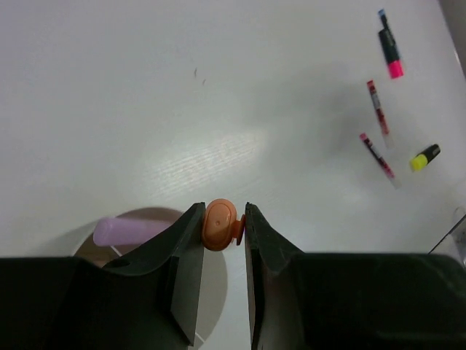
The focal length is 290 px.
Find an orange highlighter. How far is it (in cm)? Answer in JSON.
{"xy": [220, 227], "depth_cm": 13.4}
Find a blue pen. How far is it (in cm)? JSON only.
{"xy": [381, 13], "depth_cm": 61.6}
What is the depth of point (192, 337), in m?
0.107
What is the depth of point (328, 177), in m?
0.490
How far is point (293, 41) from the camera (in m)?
0.490
